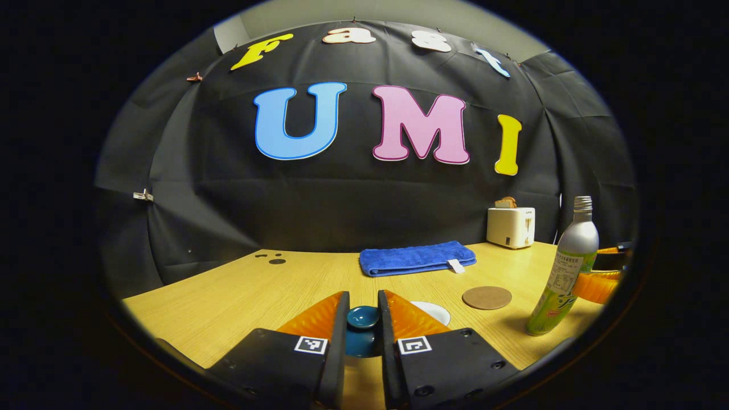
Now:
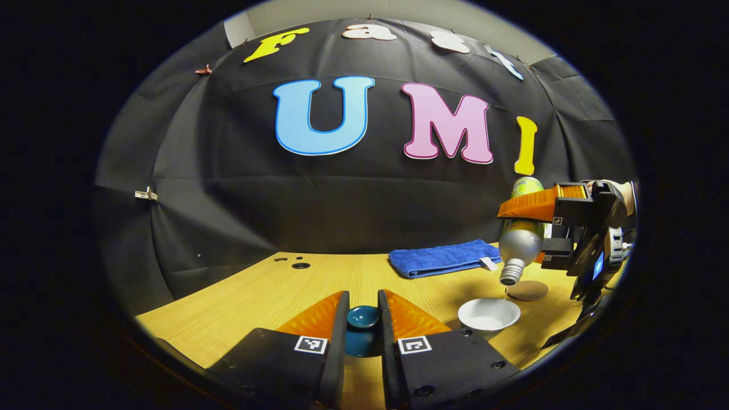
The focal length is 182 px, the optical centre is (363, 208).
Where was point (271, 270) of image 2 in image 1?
[250, 265]
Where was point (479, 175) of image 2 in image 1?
[455, 175]
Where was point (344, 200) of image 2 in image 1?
[317, 201]
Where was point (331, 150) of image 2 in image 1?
[304, 154]
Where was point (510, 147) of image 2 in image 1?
[490, 147]
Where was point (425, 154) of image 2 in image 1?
[394, 155]
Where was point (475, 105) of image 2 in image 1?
[451, 104]
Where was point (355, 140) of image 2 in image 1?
[325, 144]
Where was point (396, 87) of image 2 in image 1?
[368, 90]
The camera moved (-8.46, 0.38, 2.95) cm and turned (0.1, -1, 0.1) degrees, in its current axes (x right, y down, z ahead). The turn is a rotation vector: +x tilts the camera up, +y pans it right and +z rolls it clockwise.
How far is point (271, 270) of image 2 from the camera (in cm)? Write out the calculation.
Same point in image 1: (250, 265)
Lens distortion: too large to triangulate
Depth ≈ 43.4 cm
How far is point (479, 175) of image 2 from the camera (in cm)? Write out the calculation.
Same point in image 1: (455, 175)
Lens distortion: too large to triangulate
Depth ≈ 57.5 cm
